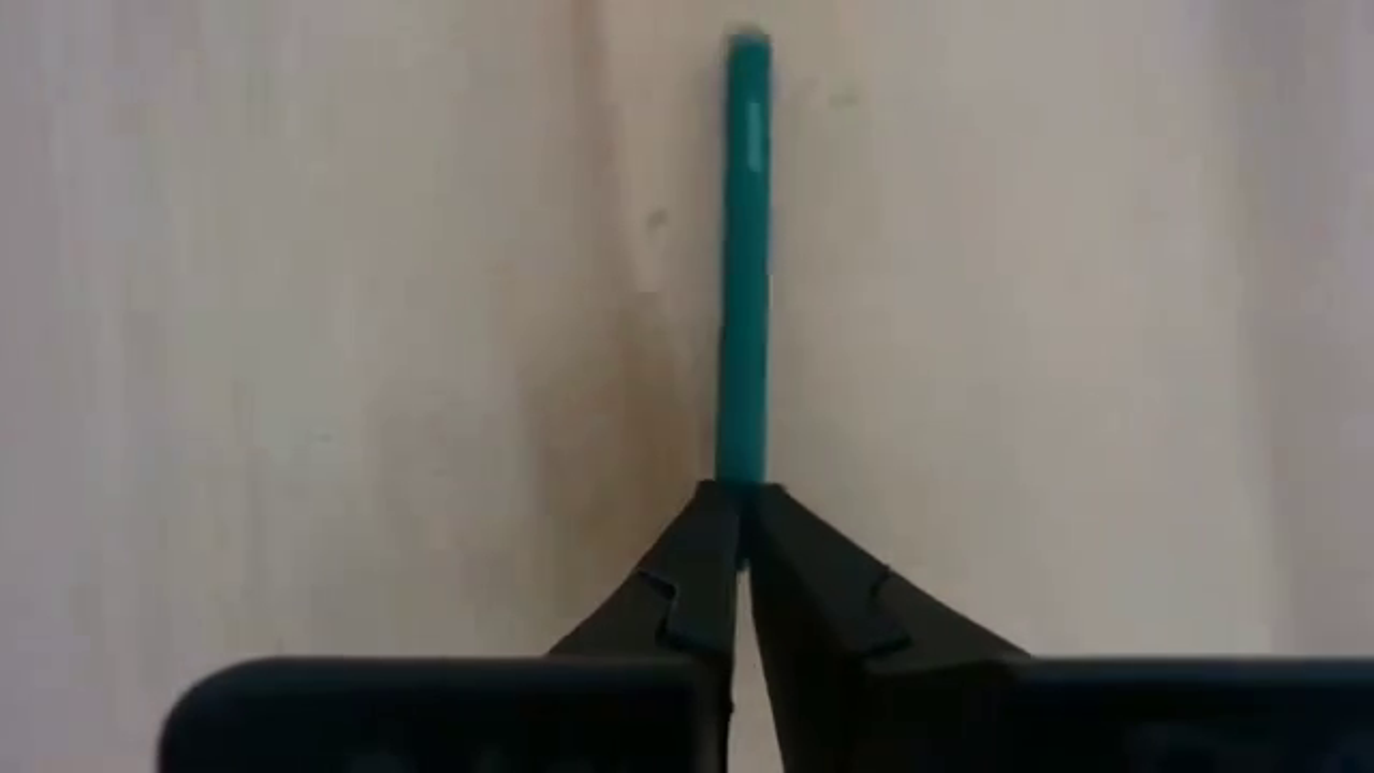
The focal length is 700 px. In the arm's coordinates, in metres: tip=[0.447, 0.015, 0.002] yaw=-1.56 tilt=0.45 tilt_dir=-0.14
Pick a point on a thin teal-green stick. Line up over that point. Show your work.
Thin teal-green stick: at (743, 258)
Where the gripper would land: (741, 506)
Error right in the picture ~ -0.001 m
Error up in the picture ~ 0.040 m
Picture right, in the arm's axes = (cos(yaw), sin(yaw)) = (cos(-1.56), sin(-1.56)) = (0.011, -1.000)
Picture up, in the arm's axes = (-sin(yaw), cos(yaw)) = (1.000, 0.011)
Move = error right * picture right + error up * picture up = -0.001 * (0.011, -1.000) + 0.040 * (1.000, 0.011) = (0.040, 0.001) m
New position = tip + move = (0.447, 0.015) + (0.040, 0.001) = (0.487, 0.016) m
Distance to move = sqrt(0.040**2 + 0.001**2) = 0.040 m
Lined up before moving (within 0.02 m)? 0.040 >= 0.02, so no
